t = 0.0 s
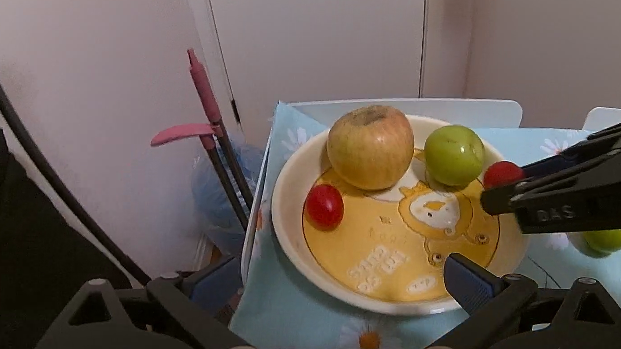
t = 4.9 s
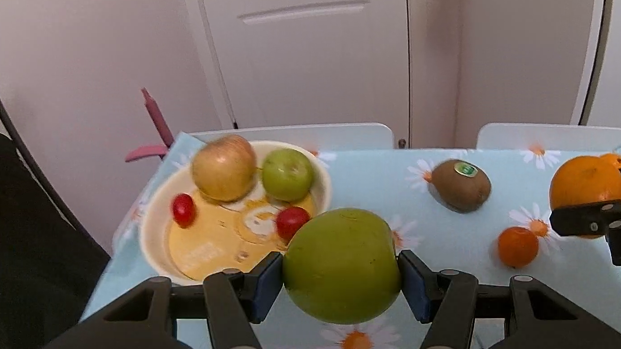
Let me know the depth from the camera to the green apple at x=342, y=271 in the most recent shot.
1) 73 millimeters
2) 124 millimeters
2
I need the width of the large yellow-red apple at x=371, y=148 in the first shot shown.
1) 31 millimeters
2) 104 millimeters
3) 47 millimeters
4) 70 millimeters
4
